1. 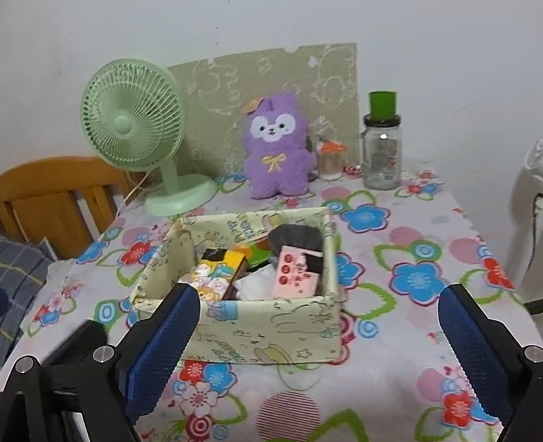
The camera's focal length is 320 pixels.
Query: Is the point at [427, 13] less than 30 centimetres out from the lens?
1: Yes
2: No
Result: 2
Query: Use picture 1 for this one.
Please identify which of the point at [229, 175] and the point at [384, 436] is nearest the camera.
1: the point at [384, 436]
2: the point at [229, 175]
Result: 1
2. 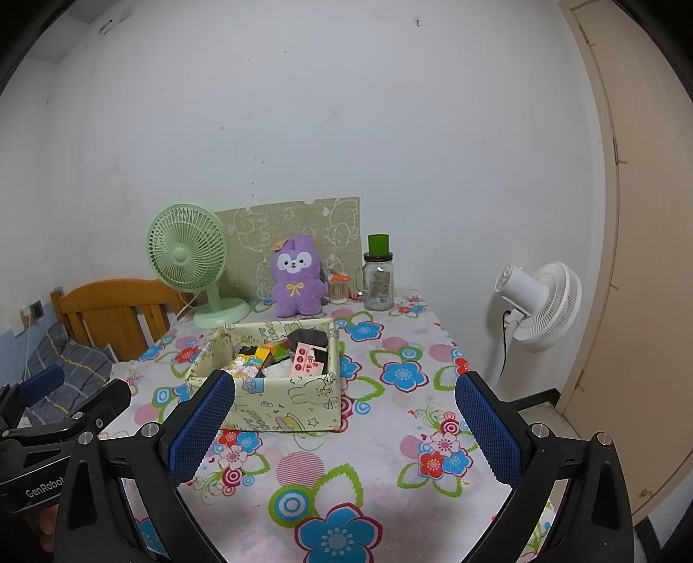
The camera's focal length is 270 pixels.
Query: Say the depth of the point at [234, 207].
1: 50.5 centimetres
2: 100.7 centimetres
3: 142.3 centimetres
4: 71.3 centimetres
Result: 4
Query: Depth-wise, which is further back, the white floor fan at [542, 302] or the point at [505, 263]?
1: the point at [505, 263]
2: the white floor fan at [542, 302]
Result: 1
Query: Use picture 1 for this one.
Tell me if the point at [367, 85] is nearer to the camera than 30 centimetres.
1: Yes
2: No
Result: 2
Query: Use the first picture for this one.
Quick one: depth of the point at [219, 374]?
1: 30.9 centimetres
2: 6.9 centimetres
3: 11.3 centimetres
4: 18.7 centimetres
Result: 1
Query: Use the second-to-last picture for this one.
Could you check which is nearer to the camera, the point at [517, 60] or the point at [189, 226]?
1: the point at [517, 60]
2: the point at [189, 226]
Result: 2
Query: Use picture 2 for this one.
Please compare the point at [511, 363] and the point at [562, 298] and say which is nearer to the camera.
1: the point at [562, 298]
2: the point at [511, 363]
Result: 1
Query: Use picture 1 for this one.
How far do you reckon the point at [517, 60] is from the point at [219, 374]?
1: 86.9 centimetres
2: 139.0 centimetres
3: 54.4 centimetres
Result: 1
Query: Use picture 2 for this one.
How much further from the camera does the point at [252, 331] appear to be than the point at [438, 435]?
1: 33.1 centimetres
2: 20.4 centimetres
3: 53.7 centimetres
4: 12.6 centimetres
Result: 4
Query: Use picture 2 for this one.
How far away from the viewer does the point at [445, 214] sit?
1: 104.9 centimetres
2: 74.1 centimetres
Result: 2
